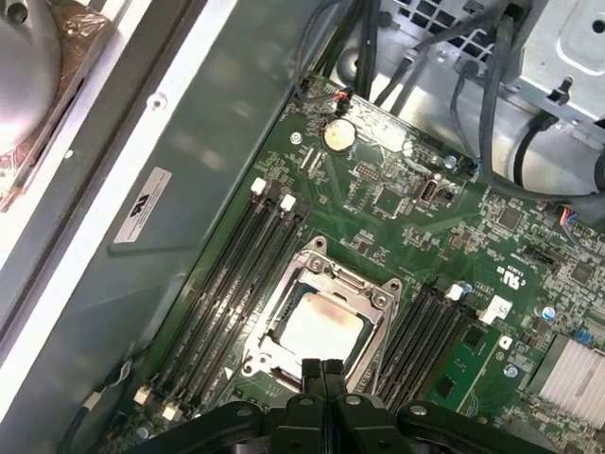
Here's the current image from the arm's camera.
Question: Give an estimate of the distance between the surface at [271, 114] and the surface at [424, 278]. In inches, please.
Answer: 5.6 inches

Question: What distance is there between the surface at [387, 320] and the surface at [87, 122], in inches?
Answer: 7.9 inches

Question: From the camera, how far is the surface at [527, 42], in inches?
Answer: 6.3 inches

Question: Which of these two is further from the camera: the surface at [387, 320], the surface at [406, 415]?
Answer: The surface at [387, 320]

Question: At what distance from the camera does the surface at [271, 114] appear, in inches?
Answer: 9.3 inches

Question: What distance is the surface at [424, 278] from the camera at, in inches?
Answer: 9.5 inches

